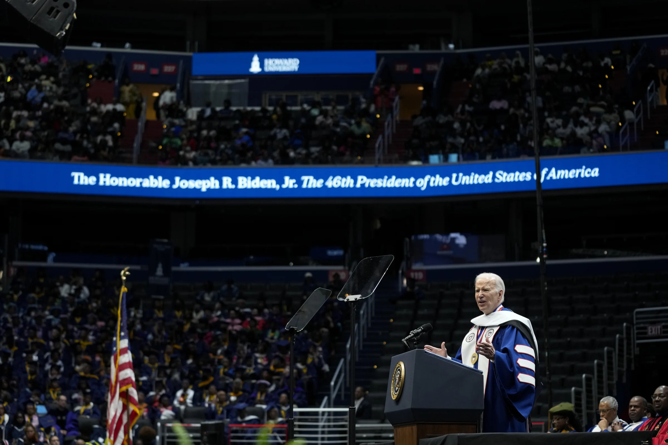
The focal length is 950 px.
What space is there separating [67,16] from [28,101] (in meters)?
18.9

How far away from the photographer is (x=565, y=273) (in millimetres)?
22297

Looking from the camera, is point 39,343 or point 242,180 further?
point 242,180

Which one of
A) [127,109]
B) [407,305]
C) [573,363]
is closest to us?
[573,363]

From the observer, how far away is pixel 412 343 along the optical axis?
5570 mm

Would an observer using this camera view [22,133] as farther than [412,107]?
No

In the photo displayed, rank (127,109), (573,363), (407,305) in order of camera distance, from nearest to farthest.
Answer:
(573,363)
(407,305)
(127,109)

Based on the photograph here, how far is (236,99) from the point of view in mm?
26812

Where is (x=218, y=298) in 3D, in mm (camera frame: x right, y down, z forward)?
(-2568, 1686, 21250)

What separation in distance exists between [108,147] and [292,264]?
536 centimetres

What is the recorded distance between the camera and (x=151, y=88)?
28156 millimetres

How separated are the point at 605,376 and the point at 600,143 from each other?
7354 mm

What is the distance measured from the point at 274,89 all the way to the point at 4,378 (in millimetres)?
13246

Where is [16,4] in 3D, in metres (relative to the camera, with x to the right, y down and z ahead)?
(-2.10, -1.44, 6.28)

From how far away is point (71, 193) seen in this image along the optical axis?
2261 centimetres

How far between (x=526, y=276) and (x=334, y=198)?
193 inches

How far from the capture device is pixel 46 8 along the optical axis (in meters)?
6.37

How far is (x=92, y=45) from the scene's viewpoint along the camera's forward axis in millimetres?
27922

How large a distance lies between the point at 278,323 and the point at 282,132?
626 centimetres

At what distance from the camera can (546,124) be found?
22484 mm

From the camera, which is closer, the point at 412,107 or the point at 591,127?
the point at 591,127

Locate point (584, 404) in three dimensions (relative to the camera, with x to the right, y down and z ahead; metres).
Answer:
(3.86, 2.81, 14.70)

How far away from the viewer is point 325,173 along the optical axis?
22859mm
